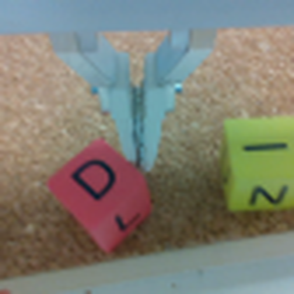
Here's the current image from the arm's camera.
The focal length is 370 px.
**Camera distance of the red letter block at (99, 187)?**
approximately 17.1 centimetres

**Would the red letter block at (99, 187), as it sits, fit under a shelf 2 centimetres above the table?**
no

